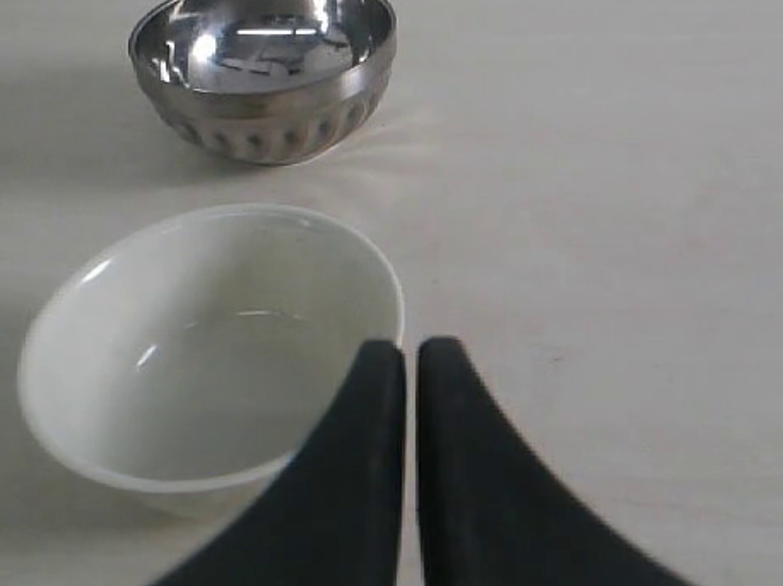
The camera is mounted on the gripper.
Q1. tcp to the white bowl seen at (212,349) along the approach axis, how far
(A) 19.5 cm
(B) 10.8 cm
A1. (A) 19.5 cm

Q2. What's the distance from the claw tips to the ribbed steel bowl seen at (264,64)?
(A) 25.3 cm
(B) 37.1 cm
A2. (B) 37.1 cm

Q3. How far is the white bowl seen at (212,349) displaced sideways from the gripper fingers?
(A) 8.0 cm right
(B) 8.0 cm left
A3. (B) 8.0 cm left

